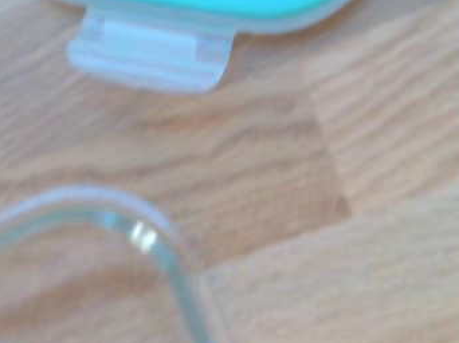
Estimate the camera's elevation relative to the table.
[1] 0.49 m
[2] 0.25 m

[2]

